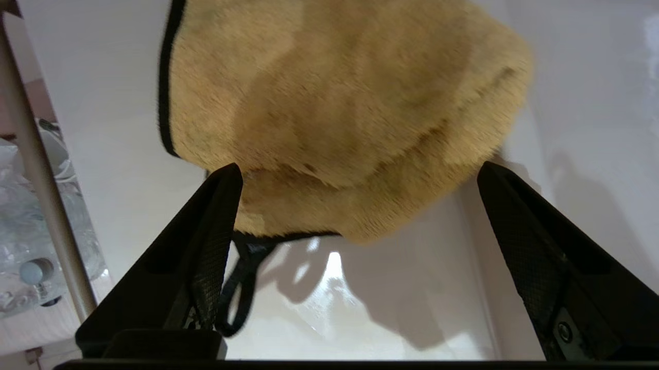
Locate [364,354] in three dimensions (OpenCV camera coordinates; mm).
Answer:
(20, 99, 198)

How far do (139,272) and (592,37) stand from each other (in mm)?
305

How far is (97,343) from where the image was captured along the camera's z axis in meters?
0.06

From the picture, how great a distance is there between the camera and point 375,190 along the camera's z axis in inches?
5.71

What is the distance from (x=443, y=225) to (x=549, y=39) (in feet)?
0.52

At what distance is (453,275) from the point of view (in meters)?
0.20

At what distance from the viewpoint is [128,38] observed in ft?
0.66

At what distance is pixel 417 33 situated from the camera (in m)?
0.13

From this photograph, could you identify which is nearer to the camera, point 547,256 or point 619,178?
point 547,256

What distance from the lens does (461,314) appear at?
19.4 centimetres

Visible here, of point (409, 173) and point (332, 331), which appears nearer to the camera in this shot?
point (409, 173)

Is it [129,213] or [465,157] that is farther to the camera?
[129,213]

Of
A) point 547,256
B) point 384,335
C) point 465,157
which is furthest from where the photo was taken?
point 384,335

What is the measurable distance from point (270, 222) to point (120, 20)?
0.525 ft

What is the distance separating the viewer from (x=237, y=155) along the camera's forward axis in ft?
0.53

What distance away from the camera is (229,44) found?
15.6 centimetres

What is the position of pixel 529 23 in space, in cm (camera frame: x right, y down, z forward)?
(13.7, -11.5, 22.7)

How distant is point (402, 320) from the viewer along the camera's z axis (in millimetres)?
197

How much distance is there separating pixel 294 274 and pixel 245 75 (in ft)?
0.38

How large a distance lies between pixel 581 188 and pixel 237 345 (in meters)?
0.25

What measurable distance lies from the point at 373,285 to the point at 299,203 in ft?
0.24

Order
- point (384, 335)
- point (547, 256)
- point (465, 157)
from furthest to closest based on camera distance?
point (384, 335), point (465, 157), point (547, 256)

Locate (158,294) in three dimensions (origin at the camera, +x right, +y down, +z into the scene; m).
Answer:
(-0.037, 0.022, 0.070)
